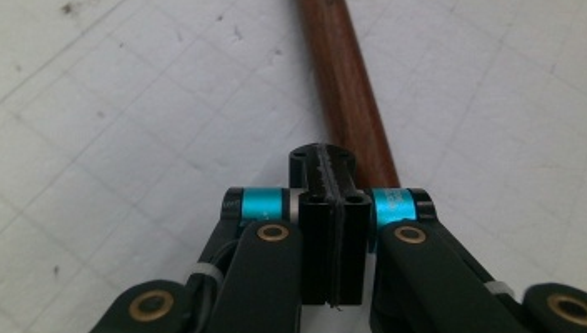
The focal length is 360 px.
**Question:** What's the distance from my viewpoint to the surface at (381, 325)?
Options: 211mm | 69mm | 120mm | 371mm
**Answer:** 69mm

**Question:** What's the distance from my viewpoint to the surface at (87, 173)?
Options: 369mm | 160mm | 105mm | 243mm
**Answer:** 105mm

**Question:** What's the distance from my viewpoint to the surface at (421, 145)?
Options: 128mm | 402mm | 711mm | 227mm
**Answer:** 128mm

